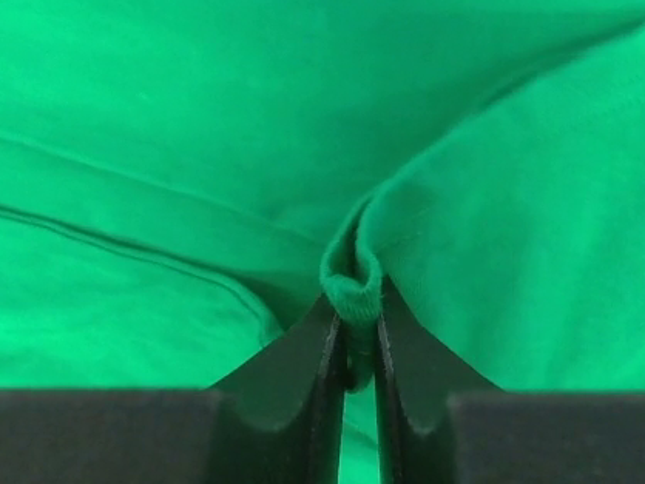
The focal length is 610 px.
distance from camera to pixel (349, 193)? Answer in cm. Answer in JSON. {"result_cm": 18.1}
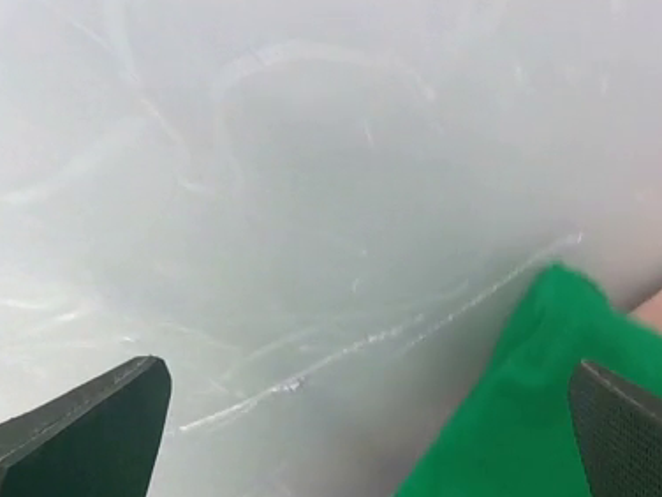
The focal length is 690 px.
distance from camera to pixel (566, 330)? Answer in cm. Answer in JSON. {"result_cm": 21.5}
